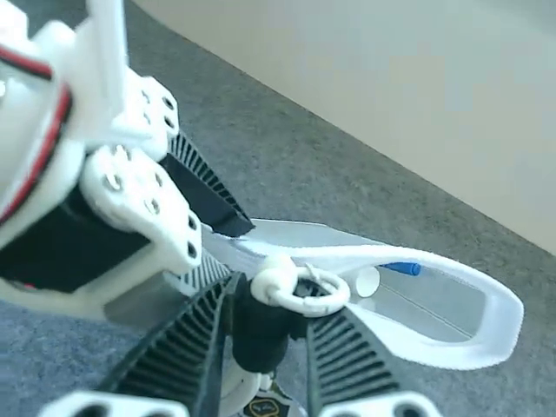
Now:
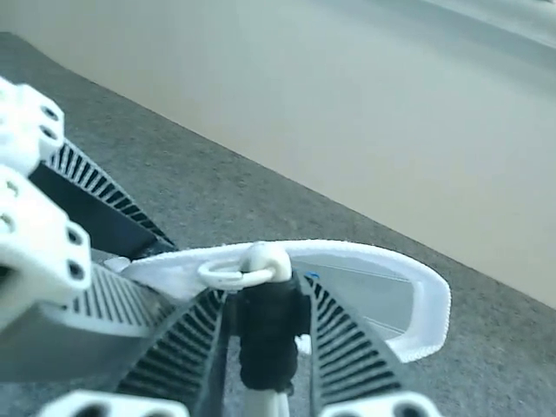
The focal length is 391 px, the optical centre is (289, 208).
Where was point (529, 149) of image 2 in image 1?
out of view
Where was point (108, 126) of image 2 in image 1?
[198, 84]
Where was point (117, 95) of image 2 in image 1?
[205, 51]
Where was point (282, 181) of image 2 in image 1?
[357, 145]
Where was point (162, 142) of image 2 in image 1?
[245, 101]
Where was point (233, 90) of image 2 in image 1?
[316, 51]
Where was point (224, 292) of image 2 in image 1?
on the gripper
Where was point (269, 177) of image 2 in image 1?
[344, 141]
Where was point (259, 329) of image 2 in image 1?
moved
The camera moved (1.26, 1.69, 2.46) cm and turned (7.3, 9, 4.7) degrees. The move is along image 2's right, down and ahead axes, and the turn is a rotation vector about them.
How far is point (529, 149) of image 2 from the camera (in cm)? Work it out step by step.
Same point in image 1: out of view, so can't triangulate
Depth ≈ 43.0 cm
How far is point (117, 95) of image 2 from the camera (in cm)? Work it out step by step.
Same point in image 1: (205, 51)
Lens distortion: small
Without the rotation = (205, 51) rotated by (-7.3, -9, -4.7) degrees = (132, 110)
Shift in x = 132 − 117 = 15 px
Pixels from centre = 132 − 289 = -157 px
Depth = (focal length × move right − pixels from centre × move ahead) ÷ shift = (391 × 1.26 − (-157) × 2.46) ÷ 15 = (492.66 − (-386.22)) ÷ 15 = 878.88 ÷ 15 = 58.6 cm
